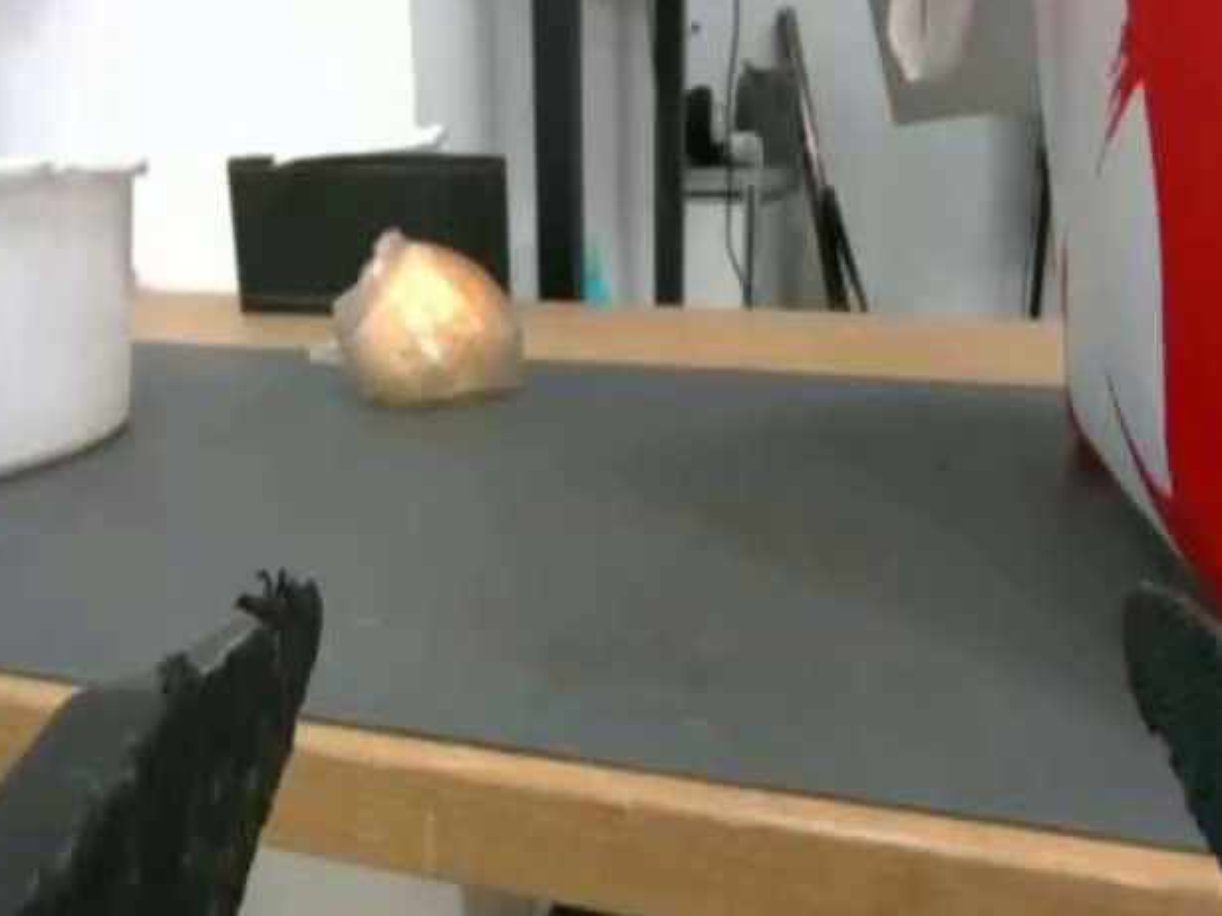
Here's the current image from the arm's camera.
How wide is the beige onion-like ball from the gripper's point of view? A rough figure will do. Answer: 0.09 meters
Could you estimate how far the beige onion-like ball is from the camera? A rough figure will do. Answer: 0.49 meters
